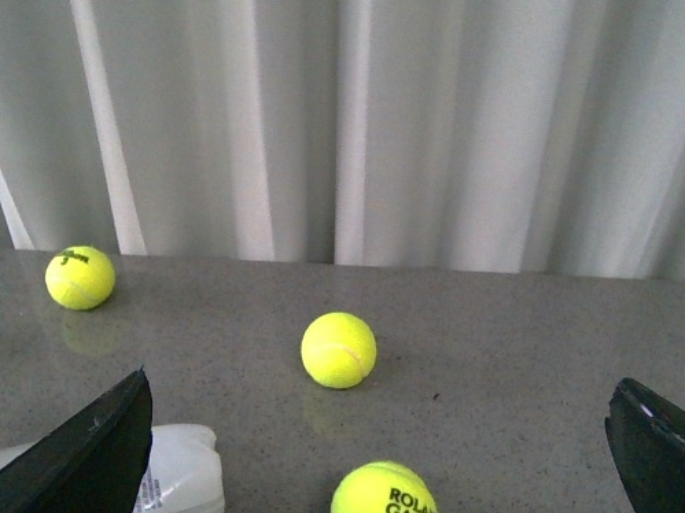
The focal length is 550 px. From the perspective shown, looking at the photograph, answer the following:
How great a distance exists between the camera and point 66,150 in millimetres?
657

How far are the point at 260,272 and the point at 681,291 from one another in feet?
1.65

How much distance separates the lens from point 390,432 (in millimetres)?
448

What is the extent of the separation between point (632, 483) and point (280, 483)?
0.35 m

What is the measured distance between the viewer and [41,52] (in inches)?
23.20

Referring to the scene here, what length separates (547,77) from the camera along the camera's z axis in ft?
1.82

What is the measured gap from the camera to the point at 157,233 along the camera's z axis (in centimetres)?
68.3

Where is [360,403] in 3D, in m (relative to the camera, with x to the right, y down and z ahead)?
(0.015, 0.129, 0.475)

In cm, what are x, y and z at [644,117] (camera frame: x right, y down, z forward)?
(32.2, -14.9, 59.2)

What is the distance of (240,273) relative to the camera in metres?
0.66

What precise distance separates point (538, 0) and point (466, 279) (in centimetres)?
30.8

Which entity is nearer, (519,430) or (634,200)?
(519,430)

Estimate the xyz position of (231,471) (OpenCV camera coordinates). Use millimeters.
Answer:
(-84, 163, 408)

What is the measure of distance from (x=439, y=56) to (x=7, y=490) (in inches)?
23.09

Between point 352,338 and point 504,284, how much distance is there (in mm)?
268

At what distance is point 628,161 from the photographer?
2.038ft

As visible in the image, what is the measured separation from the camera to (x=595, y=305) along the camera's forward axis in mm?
624

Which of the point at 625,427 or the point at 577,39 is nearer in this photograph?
the point at 625,427

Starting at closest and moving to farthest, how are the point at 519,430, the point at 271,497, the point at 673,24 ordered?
the point at 271,497, the point at 519,430, the point at 673,24

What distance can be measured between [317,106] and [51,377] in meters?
0.39

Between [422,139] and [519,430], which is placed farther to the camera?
[422,139]

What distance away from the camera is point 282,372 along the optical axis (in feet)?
1.67

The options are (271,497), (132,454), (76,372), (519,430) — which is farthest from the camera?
(76,372)
